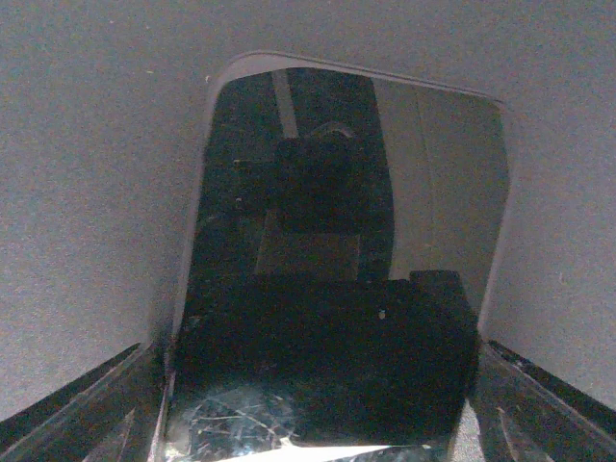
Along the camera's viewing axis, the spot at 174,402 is 9.1 centimeters out.
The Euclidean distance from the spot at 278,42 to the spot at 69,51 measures 5.0 centimeters.
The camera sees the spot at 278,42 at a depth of 8.8 centimeters.
